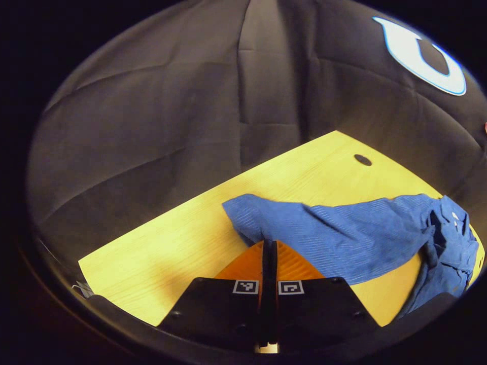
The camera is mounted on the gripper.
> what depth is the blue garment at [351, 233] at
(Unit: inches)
6.5 inches
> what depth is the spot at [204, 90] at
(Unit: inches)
17.2 inches
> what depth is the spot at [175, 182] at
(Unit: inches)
22.6 inches
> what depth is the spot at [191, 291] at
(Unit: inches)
2.5 inches
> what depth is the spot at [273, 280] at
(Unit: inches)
3.1 inches
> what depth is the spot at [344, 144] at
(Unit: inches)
15.4 inches
